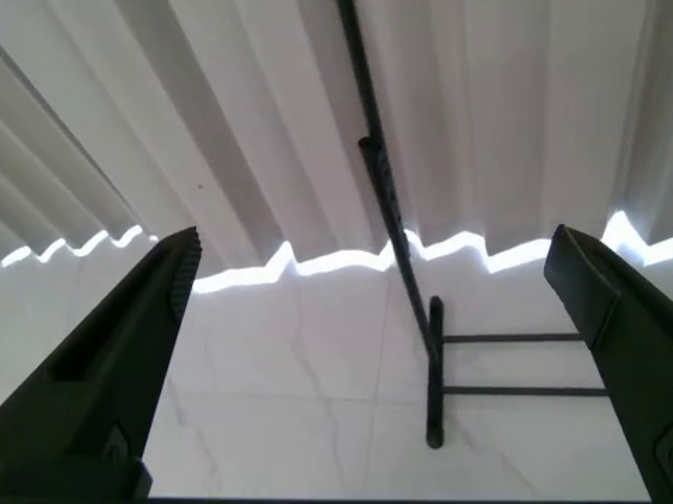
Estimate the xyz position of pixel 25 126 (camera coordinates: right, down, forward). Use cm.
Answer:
(-94.7, -38.3, 136.6)

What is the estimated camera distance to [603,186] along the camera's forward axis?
42.88 inches

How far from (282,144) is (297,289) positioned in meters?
0.442

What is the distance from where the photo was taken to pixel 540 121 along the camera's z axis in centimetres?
100.0

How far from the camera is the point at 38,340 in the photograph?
1534mm

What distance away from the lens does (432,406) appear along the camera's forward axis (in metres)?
1.044

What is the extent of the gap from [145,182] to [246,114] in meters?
0.442

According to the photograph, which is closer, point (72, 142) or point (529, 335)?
point (529, 335)

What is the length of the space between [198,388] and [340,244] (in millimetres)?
584

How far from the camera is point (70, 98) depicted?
116.9 cm

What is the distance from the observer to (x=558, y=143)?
103.1 centimetres

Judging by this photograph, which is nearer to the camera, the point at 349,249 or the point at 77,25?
the point at 77,25

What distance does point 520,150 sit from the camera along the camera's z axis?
41.85 inches

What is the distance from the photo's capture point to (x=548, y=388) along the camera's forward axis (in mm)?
1023

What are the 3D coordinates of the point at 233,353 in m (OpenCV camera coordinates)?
(-0.296, 0.293, 1.295)

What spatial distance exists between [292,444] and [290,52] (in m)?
0.908

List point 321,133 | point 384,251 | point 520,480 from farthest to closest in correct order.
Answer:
point 384,251
point 321,133
point 520,480

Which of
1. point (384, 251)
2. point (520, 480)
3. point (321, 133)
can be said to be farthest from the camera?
point (384, 251)

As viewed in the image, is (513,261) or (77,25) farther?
(513,261)

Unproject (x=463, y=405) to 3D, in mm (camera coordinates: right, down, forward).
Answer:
(297, 361, 1052)

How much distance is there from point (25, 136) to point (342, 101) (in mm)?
1024

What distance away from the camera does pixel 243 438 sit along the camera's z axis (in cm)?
113.6

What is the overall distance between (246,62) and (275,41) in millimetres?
94
